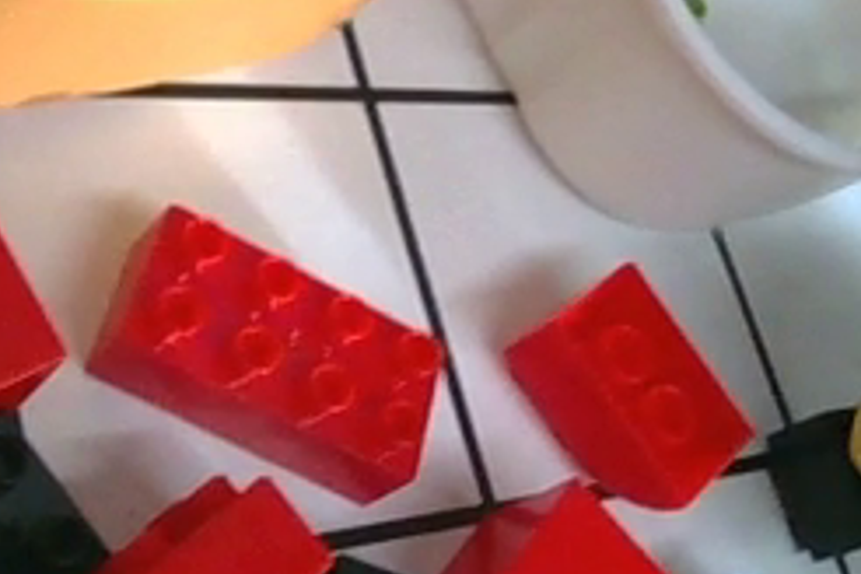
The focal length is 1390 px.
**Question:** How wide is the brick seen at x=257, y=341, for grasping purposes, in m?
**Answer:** ~0.035 m

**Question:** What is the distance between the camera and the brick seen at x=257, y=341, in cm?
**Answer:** ~25.5 cm

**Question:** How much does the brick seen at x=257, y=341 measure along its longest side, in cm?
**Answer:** ~6.4 cm

